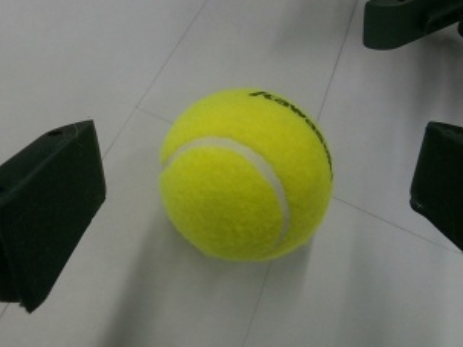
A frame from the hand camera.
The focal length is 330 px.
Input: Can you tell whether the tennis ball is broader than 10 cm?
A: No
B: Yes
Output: A
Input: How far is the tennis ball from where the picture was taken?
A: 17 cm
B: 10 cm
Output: B
